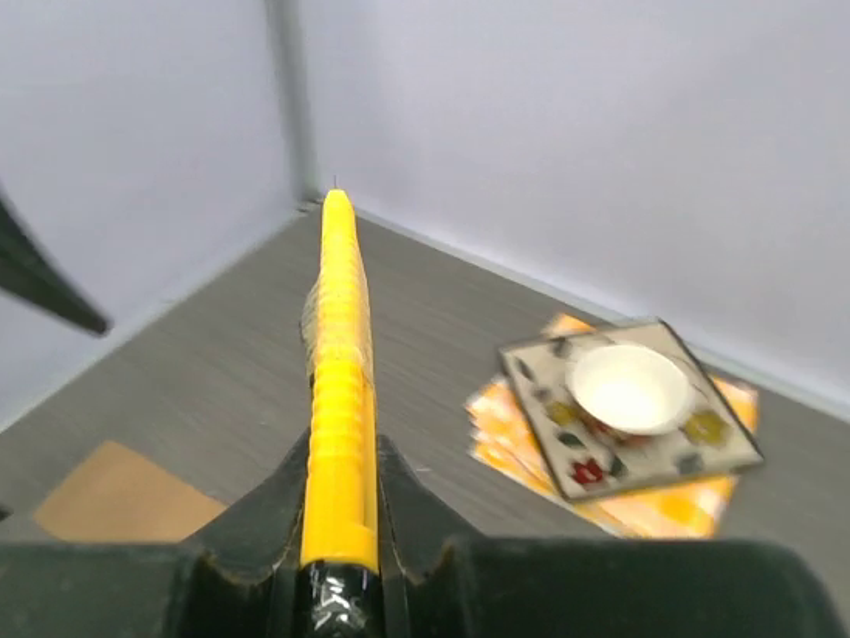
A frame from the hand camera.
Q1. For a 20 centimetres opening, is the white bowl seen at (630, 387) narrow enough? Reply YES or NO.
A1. YES

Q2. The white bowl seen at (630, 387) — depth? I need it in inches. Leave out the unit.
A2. 24.0

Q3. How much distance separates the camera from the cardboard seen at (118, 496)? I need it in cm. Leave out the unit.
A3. 34.4

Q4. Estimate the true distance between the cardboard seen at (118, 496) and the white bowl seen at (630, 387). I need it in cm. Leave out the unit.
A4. 49.3

